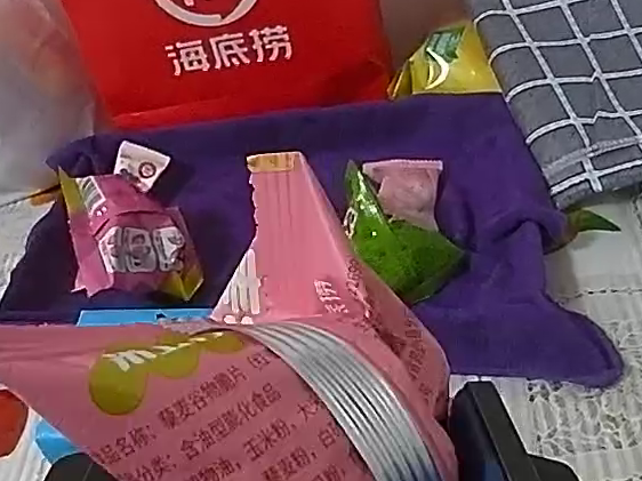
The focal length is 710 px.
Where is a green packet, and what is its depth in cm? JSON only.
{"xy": [410, 257], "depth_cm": 38.5}
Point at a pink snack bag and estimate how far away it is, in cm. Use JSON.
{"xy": [200, 422], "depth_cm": 7.9}
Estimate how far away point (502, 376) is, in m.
0.35
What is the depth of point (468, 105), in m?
0.49
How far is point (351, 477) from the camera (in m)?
0.08
